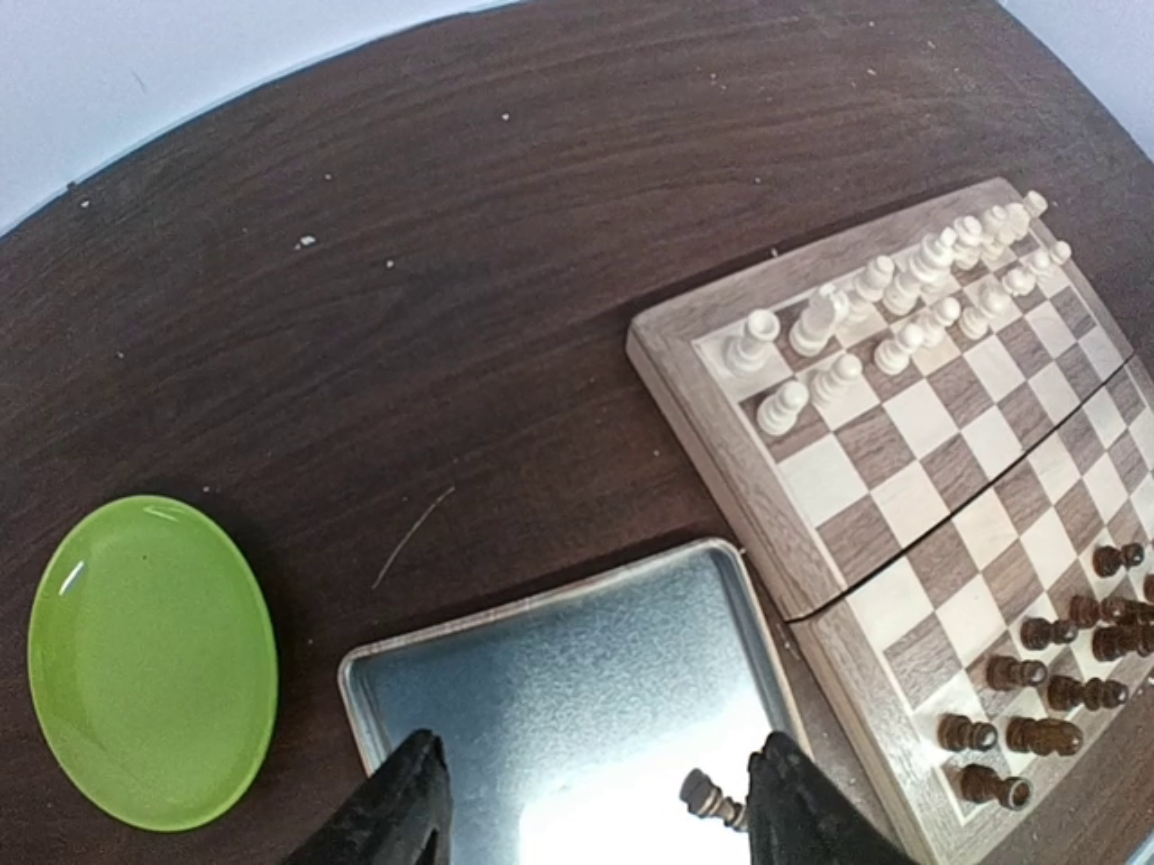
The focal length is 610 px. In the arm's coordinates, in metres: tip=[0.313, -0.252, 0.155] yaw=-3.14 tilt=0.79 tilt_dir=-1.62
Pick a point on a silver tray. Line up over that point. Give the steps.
Silver tray: at (574, 701)
Where the gripper would land: (580, 711)
Gap right in the picture ≈ -0.003 m
Gap up in the picture ≈ 0.003 m
Picture right, in the arm's axes = (cos(yaw), sin(yaw)) = (cos(-3.14), sin(-3.14)) = (-1.000, -0.002)
Picture up, in the arm's axes = (-sin(yaw), cos(yaw)) = (0.002, -1.000)
Move = gap right × picture right + gap up × picture up = -0.003 × (-1.000, -0.002) + 0.003 × (0.002, -1.000) = (0.003, -0.003) m
Target = tip + move = (0.313, -0.252) + (0.003, -0.003) = (0.316, -0.255) m
Length of the move = √(0.003² + (-0.003)²) = 0.004 m
Lined up before the move (within 0.02 m)? 0.004 < 0.02, so yes
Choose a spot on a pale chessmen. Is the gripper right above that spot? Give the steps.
Pale chessmen: at (747, 352)
Where the gripper would land: (580, 711)
Gap right in the picture ≈ 0.064 m
Gap up in the picture ≈ 0.138 m
Picture right, in the arm's axes = (cos(yaw), sin(yaw)) = (cos(-3.14), sin(-3.14)) = (-1.000, -0.002)
Picture up, in the arm's axes = (-sin(yaw), cos(yaw)) = (0.002, -1.000)
Move = gap right × picture right + gap up × picture up = 0.064 × (-1.000, -0.002) + 0.138 × (0.002, -1.000) = (-0.064, -0.138) m
Target = tip + move = (0.313, -0.252) + (-0.064, -0.138) = (0.249, -0.390) m
Length of the move = √((-0.064)² + (-0.138)²) = 0.152 m
Lined up (within 0.02 m)? 0.152 ≥ 0.02, so no
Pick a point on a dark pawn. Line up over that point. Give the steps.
Dark pawn: at (983, 784)
Where the gripper would land: (580, 711)
Gap right in the picture ≈ 0.162 m
Gap up in the picture ≈ -0.043 m
Picture right, in the arm's axes = (cos(yaw), sin(yaw)) = (cos(-3.14), sin(-3.14)) = (-1.000, -0.002)
Picture up, in the arm's axes = (-sin(yaw), cos(yaw)) = (0.002, -1.000)
Move = gap right × picture right + gap up × picture up = 0.162 × (-1.000, -0.002) + (-0.043) × (0.002, -1.000) = (-0.162, 0.043) m
Target = tip + move = (0.313, -0.252) + (-0.162, 0.043) = (0.151, -0.209) m
Length of the move = √((-0.162)² + 0.043²) = 0.168 m
Lined up before the move (within 0.02 m)? 0.168 ≥ 0.02, so no
